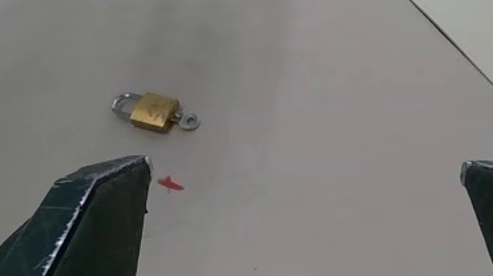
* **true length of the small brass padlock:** 0.06 m
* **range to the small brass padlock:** 0.31 m
